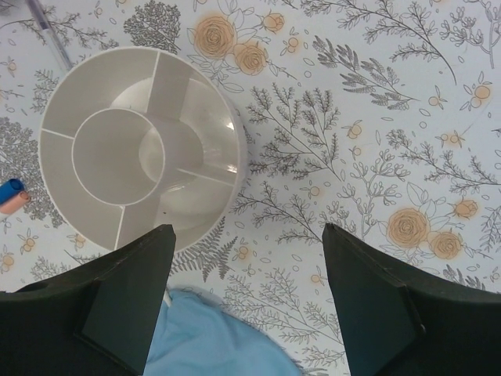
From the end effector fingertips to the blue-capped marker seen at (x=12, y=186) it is 0.304 meters.
